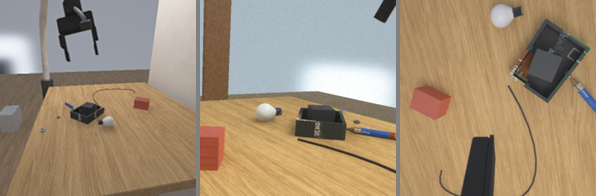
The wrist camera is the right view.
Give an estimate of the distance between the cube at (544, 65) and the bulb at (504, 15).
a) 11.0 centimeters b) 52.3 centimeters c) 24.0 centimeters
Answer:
a
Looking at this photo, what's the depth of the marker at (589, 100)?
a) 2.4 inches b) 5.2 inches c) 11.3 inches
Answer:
c
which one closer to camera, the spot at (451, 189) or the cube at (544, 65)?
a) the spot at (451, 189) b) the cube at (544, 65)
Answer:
b
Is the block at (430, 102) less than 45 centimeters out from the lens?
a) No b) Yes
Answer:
b
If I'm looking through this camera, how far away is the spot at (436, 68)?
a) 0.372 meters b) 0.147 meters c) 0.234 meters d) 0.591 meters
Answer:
a
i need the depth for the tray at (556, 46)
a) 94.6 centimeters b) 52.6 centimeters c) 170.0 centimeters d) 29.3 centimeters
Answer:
d
